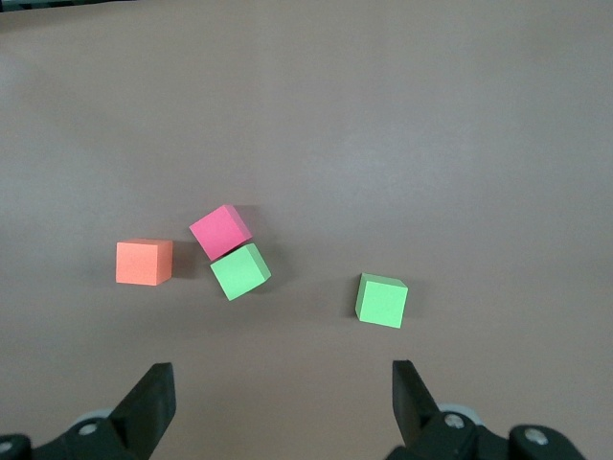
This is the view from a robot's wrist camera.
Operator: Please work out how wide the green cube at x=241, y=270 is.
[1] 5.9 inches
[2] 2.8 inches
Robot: 2
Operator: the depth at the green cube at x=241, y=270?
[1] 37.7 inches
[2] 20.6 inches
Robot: 2
